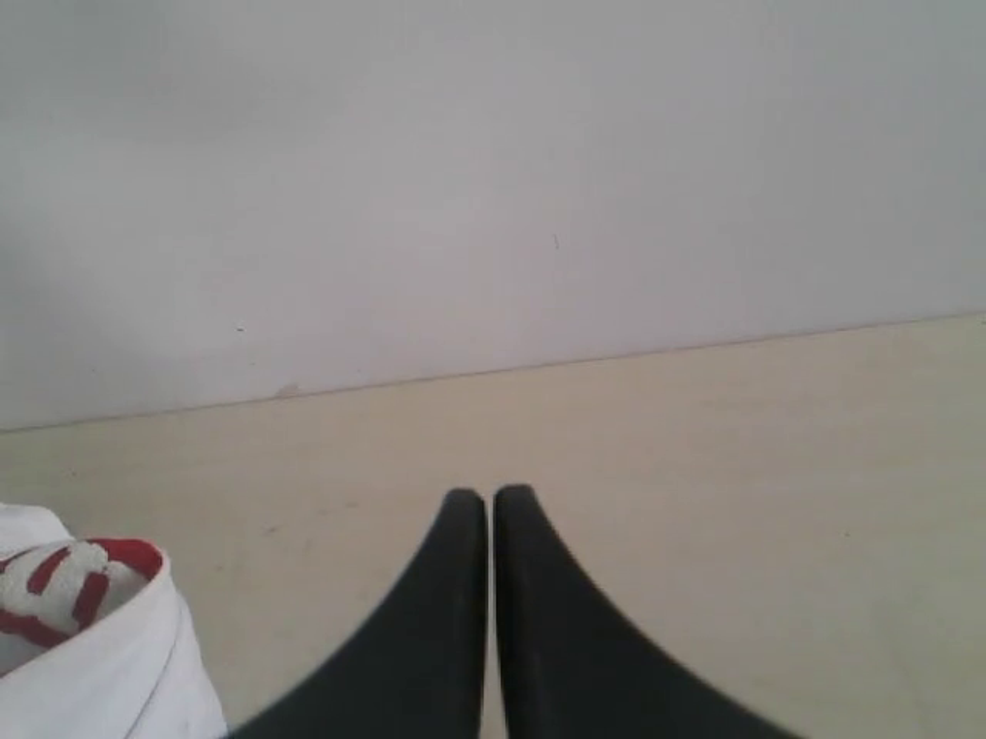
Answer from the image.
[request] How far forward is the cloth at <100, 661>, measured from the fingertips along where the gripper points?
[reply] The cloth at <100, 661> is 15.0 centimetres ahead.
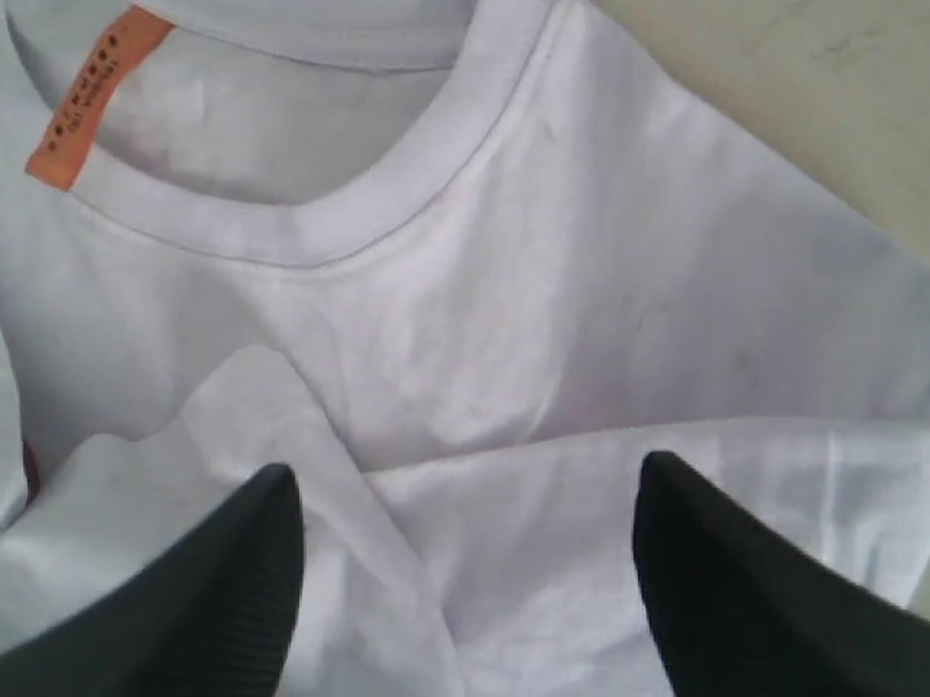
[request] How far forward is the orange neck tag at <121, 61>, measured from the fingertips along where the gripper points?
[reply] The orange neck tag at <121, 61> is 11.0 centimetres ahead.
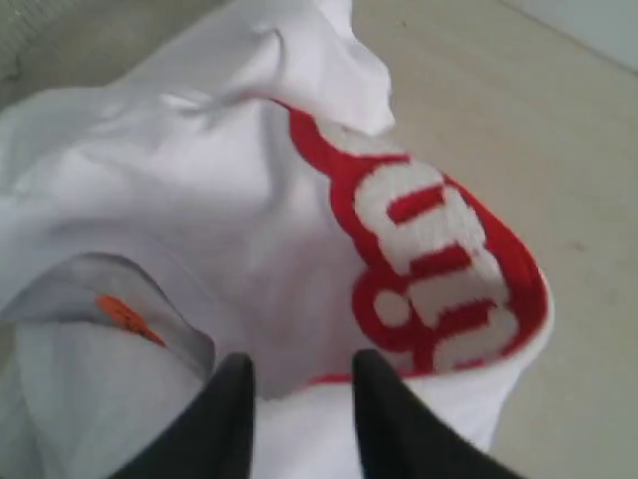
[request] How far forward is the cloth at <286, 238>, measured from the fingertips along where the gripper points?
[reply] The cloth at <286, 238> is 16.0 centimetres ahead.
